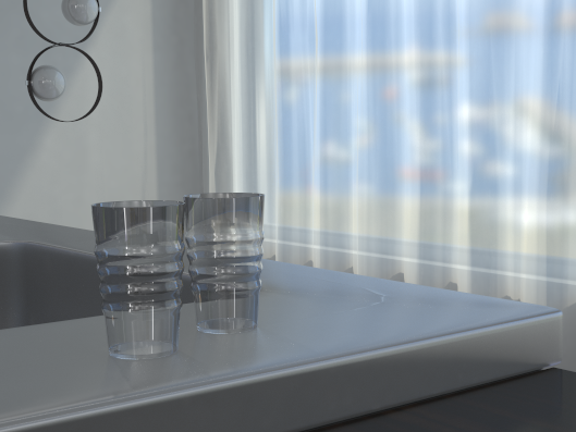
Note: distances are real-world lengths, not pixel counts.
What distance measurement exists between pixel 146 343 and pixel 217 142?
4584mm

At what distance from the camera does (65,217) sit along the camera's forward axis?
518 centimetres

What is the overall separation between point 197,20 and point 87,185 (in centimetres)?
110

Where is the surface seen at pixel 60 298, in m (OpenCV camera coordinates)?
(-0.35, 0.13, 1.53)

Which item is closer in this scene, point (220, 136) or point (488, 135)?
point (488, 135)

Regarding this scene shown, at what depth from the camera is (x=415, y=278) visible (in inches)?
161

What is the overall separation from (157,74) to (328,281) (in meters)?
4.48

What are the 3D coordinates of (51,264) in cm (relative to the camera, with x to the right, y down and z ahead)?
(-37, 8, 155)

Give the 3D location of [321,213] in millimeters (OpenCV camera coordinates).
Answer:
(161, -10, 4575)

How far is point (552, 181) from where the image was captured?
3502 millimetres

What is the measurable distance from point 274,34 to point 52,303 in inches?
134

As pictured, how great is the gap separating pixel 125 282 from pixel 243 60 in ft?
14.4

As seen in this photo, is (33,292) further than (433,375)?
Yes

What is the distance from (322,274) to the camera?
1.17 m

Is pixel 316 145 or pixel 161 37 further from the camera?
pixel 161 37

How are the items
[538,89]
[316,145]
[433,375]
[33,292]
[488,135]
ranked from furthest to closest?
1. [316,145]
2. [488,135]
3. [538,89]
4. [33,292]
5. [433,375]

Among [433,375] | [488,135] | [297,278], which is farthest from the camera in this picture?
[488,135]

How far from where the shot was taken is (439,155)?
4002 millimetres

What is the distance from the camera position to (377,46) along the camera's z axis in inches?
167

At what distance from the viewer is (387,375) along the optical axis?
789 millimetres

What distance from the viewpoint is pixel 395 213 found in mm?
4270

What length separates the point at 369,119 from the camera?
428cm

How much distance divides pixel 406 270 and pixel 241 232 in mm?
3422
